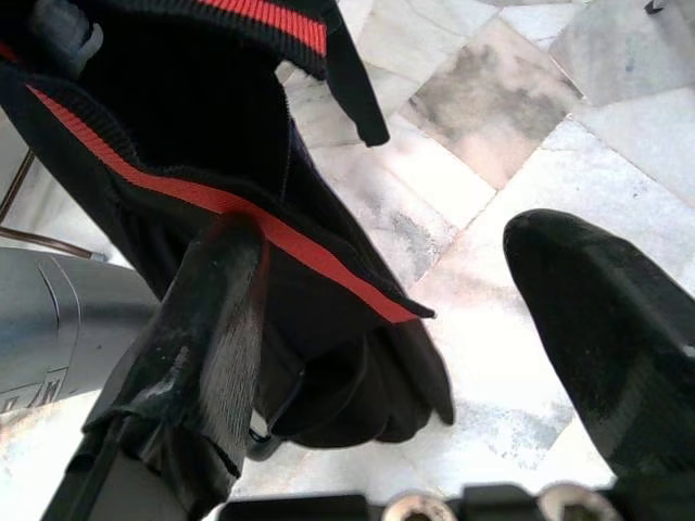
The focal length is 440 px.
Between the spot at pixel (487, 84) and the spot at pixel (568, 164), the object deeper in the scene is the spot at pixel (487, 84).
Along the camera's viewing axis, the spot at pixel (544, 169) is 81.7 cm out.
As the crow flies, the spot at pixel (487, 84) to the spot at pixel (551, 287) is 96.3 cm.
Relative to the camera, the spot at pixel (551, 287) sits at a depth of 8.3 cm.
